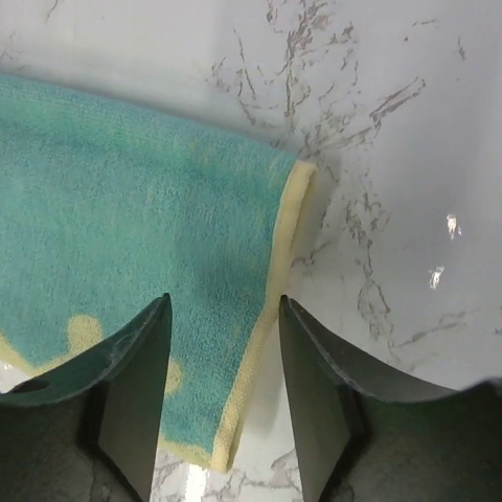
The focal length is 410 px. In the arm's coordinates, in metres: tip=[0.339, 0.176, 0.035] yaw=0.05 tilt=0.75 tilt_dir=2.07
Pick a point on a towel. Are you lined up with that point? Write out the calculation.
Towel: at (60, 206)
Spot straight below the gripper: (230, 303)
Error right in the picture ≈ -0.081 m
Error up in the picture ≈ 0.034 m
Picture right, in the arm's axes = (cos(yaw), sin(yaw)) = (cos(0.05), sin(0.05)) = (0.999, 0.050)
Picture up, in the arm's axes = (-sin(yaw), cos(yaw)) = (-0.050, 0.999)
Move = error right * picture right + error up * picture up = -0.081 * (0.999, 0.050) + 0.034 * (-0.050, 0.999) = (-0.083, 0.030) m
Goal = tip + move = (0.339, 0.176) + (-0.083, 0.030) = (0.256, 0.206) m
Length of the move = sqrt((-0.083)^2 + 0.030^2) = 0.088 m
Lined up (within 0.02 m)? 0.088 >= 0.02, so no
